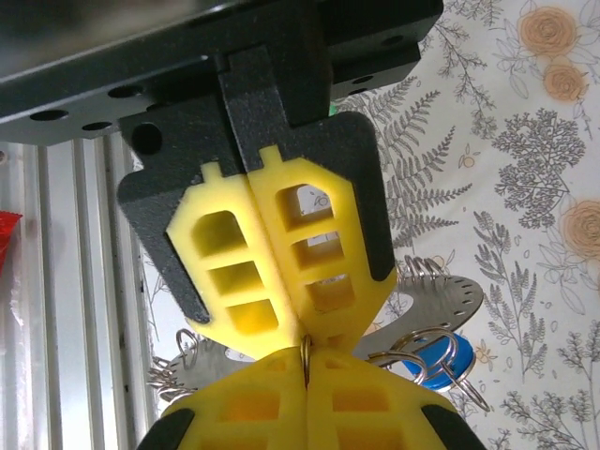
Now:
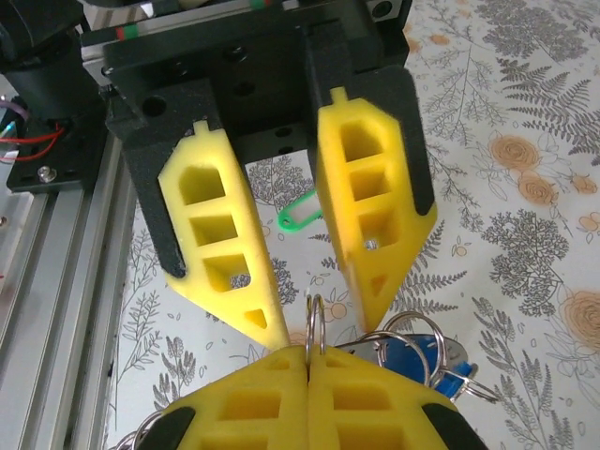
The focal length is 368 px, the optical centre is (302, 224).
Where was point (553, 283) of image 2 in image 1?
[559, 193]
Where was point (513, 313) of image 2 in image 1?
[512, 226]
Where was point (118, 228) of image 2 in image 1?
[117, 153]
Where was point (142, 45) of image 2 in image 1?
moved
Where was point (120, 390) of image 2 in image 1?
[154, 310]
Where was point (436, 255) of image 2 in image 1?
[442, 168]
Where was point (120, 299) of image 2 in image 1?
hidden
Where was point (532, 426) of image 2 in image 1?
[511, 326]
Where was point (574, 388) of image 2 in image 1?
[555, 293]
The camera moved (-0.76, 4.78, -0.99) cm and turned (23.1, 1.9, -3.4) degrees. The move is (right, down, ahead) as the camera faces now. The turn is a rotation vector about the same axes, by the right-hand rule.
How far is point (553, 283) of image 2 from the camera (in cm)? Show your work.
In image 1: (559, 193)
Lens distortion: small
Without the rotation = (559, 193) rotated by (-23.1, -1.9, 3.4) degrees = (552, 361)
Disparity in y = 361 - 283 = 78 px
Pixels from centre = 361 - 224 = 137 px
Depth = (focal length · move down - pixels from centre · move ahead) / disparity = (368 · 4.78 - 137 · (-0.99)) / 78 = (1759.04 - (-135.63)) / 78 = 1894.67 / 78 = 24.3 cm
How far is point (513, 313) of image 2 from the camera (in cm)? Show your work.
In image 1: (512, 226)
Lens distortion: small
Without the rotation = (512, 226) rotated by (-23.1, -1.9, 3.4) degrees = (510, 395)
Disparity in y = 395 - 313 = 82 px
Pixels from centre = 395 - 224 = 171 px
Depth = (focal length · move down - pixels from centre · move ahead) / disparity = (368 · 4.78 - 171 · (-0.99)) / 82 = (1759.04 - (-169.29)) / 82 = 1928.33 / 82 = 23.5 cm
